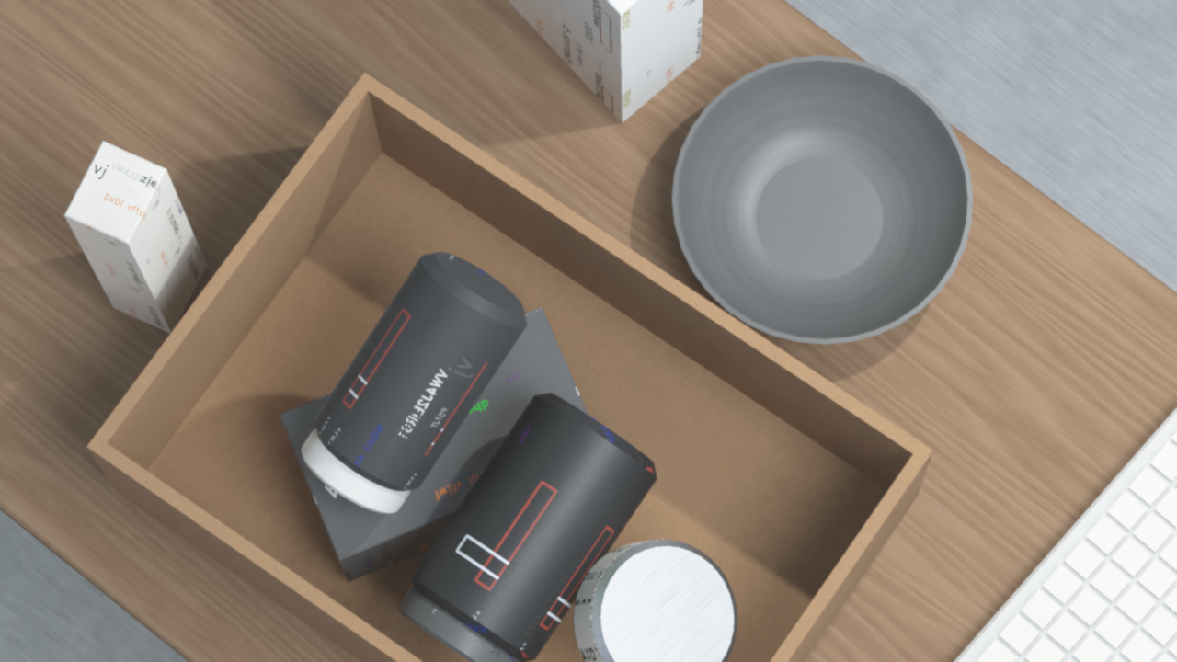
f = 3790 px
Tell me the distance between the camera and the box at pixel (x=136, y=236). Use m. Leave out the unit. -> 2.03
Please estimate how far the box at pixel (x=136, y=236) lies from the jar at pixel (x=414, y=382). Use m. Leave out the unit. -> 0.17
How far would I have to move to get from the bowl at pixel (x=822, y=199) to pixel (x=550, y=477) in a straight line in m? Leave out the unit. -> 0.29
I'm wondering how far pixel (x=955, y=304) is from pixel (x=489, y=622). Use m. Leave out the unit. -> 0.36
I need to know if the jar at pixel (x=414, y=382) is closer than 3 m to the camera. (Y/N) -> Y
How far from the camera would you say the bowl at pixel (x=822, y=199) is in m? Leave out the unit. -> 2.22
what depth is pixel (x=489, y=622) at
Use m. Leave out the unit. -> 2.03
